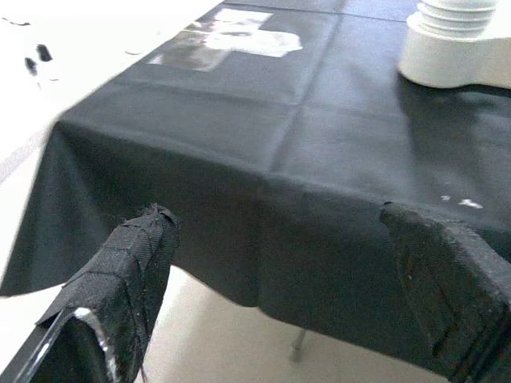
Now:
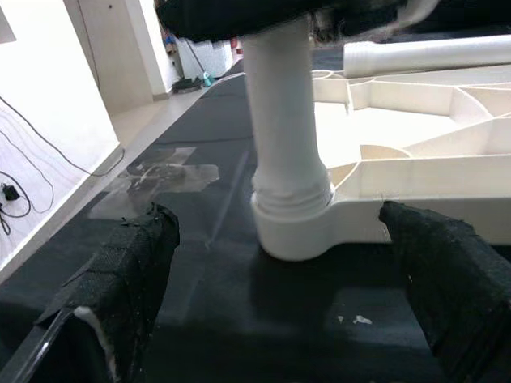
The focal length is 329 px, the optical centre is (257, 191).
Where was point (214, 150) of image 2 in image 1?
[292, 19]
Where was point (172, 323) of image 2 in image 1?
[256, 173]
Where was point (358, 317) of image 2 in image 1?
[466, 201]
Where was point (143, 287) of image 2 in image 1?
on the gripper
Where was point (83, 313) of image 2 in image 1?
on the gripper
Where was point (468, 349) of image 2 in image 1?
on the gripper
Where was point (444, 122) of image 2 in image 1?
out of view
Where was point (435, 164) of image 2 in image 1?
out of view
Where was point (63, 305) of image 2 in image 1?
on the gripper
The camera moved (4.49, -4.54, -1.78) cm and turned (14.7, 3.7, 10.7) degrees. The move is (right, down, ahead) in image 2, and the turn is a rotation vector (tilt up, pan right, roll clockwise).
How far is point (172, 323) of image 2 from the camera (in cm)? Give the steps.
Match in image 1: (256, 173)
Lens distortion: small
Corrected for the turn = (256, 173) rotated by (-14.7, -3.7, -10.7) degrees = (239, 260)
Disparity in x = 239 - 172 = 67 px
Pixels from centre = 239 - 257 = -18 px
Depth = (focal length * move right - pixels from centre * move ahead) / disparity = (329 * 4.49 - (-18) * (-1.78)) / 67 = (1477.21 - 32.04) / 67 = 1445.17 / 67 = 21.6 cm
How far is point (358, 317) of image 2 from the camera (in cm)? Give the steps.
Match in image 1: (466, 201)
Lens distortion: small
Corrected for the turn = (466, 201) rotated by (-14.7, -3.7, -10.7) degrees = (448, 248)
Disparity in x = 448 - 358 = 90 px
Pixels from centre = 448 - 257 = 191 px
Depth = (focal length * move right - pixels from centre * move ahead) / disparity = (329 * 4.49 - 191 * (-1.78)) / 90 = (1477.21 - (-339.98)) / 90 = 1817.19 / 90 = 20.2 cm
